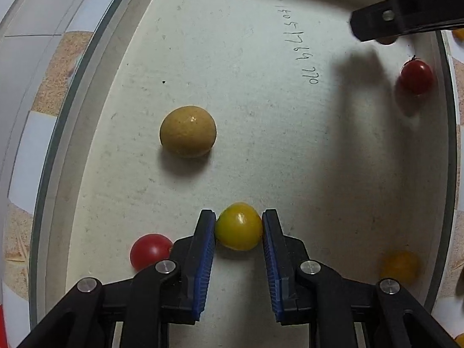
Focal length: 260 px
Input: To slide the orange fruit @ 400,266 toward the yellow tomato @ 238,227, which way should I push it, left or right, from the camera's view?
Output: Left
Input: Starting above the tan longan, does the gripper need to move left in the image to reach the orange fruit @ 400,266?
Output: No
Input: If you read the image row by row starting at the bottom edge, which of the red tomato @ 150,250 or the tan longan comes up first?
Output: The red tomato
Input: Tap the yellow tomato @ 238,227 on its left side, camera view. Does the yellow tomato @ 238,227 end up farther or closer, relative to the red tomato @ 150,250?
Output: Farther
